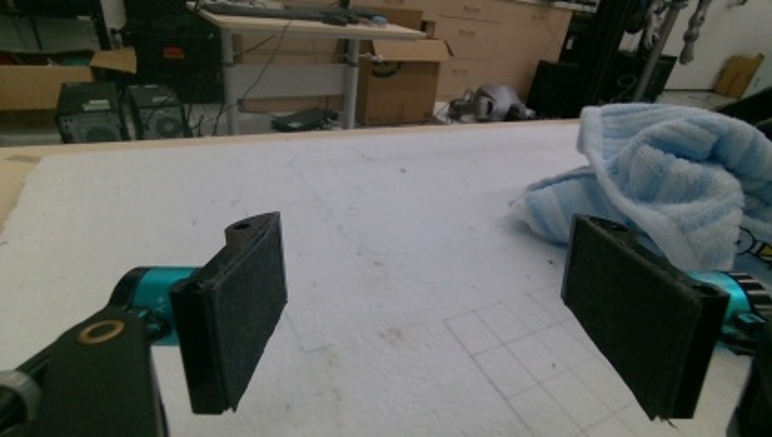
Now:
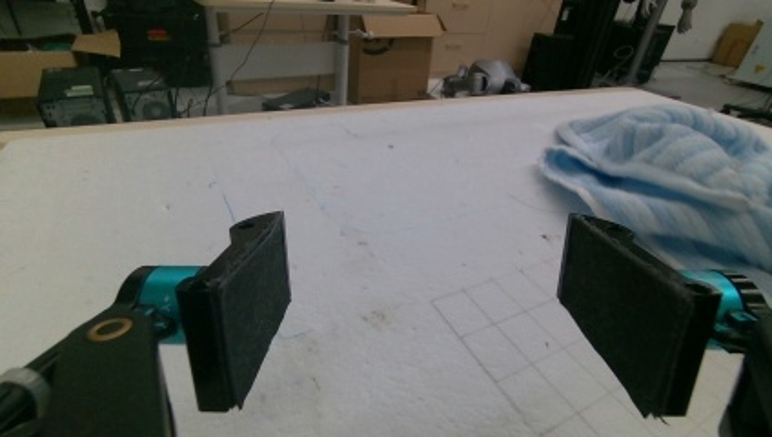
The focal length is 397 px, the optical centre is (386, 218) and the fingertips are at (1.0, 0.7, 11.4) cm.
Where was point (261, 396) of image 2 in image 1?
[286, 405]
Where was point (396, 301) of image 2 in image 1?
[410, 319]
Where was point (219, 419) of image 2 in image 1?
[247, 426]
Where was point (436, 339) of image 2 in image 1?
[448, 357]
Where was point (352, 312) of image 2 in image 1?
[369, 328]
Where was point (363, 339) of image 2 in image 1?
[380, 355]
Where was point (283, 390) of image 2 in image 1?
[306, 400]
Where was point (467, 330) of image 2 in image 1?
[477, 349]
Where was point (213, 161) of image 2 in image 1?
[235, 180]
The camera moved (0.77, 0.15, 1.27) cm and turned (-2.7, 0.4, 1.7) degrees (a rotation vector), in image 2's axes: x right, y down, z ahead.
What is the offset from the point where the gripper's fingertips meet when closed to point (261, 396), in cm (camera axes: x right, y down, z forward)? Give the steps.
Match in image 1: (286, 405)
Lens distortion: small
Corrected for the turn = (286, 405) rotated by (2.7, -0.4, -1.7) degrees = (290, 386)
Shift in x = 290 - 261 = 29 px
Pixels from centre = 290 - 386 = -96 px
Depth = (focal length · move right - pixels from centre · move ahead) / shift = (397 · 0.77 - (-96) · 1.27) / 29 = (305.69 - (-121.92)) / 29 = 427.61 / 29 = 14.7 cm
Right of the camera = (x - centre x) · depth / focal length = (261 - 386) · 14.7 / 397 = -4.6 cm
Down from the camera = (y - centre y) · depth / focal length = (396 - 218) · 14.7 / 397 = 6.6 cm
From the fingertips = (right, down, depth) - fingertips = (-4.6, 6.6, 14.7) - (1.0, 0.7, 11.4) = (-5.6, 5.9, 3.3) cm
Is that point where the fingertips would close? no
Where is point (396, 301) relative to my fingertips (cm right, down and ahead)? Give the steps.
Match in image 1: (410, 319)
Lens distortion: small
Corrected for the turn = (410, 319) rotated by (2.7, -0.4, -1.7) degrees = (410, 299)
Shift in x = 410 - 396 = 14 px
Pixels from centre = 410 - 386 = 24 px
Depth = (focal length · move right - pixels from centre · move ahead) / shift = (397 · 0.77 - 24 · 1.27) / 14 = (305.69 - 30.48) / 14 = 275.21 / 14 = 19.7 cm
Right of the camera = (x - centre x) · depth / focal length = (396 - 386) · 19.7 / 397 = 0.5 cm
Down from the camera = (y - centre y) · depth / focal length = (301 - 218) · 19.7 / 397 = 4.1 cm
From the fingertips = (right, down, depth) - fingertips = (0.5, 4.1, 19.7) - (1.0, 0.7, 11.4) = (-0.5, 3.4, 8.3) cm
Is that point where the fingertips would close? no
